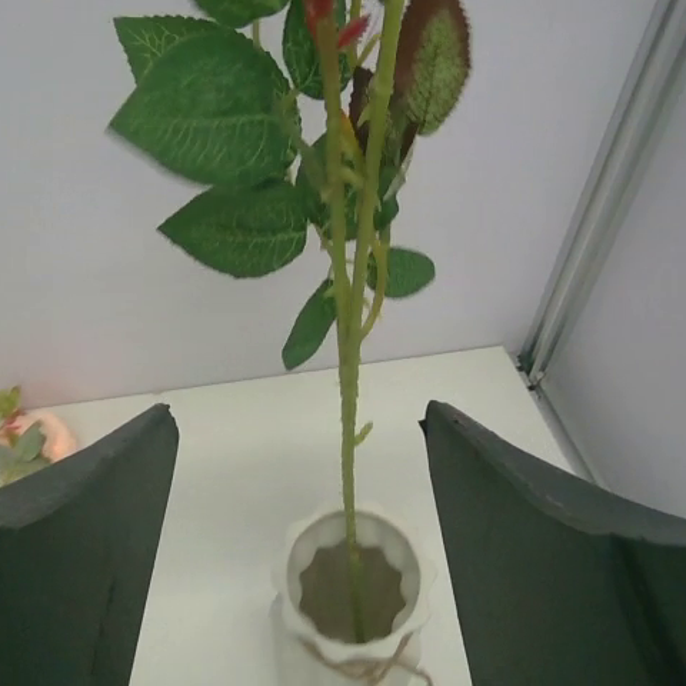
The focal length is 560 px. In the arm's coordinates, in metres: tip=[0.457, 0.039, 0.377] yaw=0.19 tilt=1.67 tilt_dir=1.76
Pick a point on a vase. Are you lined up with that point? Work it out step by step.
Vase: pixel (319, 653)
Where the gripper would land if lowered straight down: (314, 599)
Offset right in the picture ≈ 0.002 m
Offset up in the picture ≈ -0.019 m
Picture right, in the arm's axes = (cos(yaw), sin(yaw)) = (cos(0.19), sin(0.19)) = (0.982, 0.189)
Picture up, in the arm's axes = (-sin(yaw), cos(yaw)) = (-0.189, 0.982)
Move = offset right × picture right + offset up × picture up = 0.002 × (0.982, 0.189) + (-0.019) × (-0.189, 0.982) = (0.006, -0.018) m
Goal = tip + move = (0.457, 0.039) + (0.006, -0.018) = (0.463, 0.021) m
Length of the move = √(0.006² + (-0.018)²) = 0.019 m
Lined up (within 0.02 m)? 0.019 < 0.02, so yes
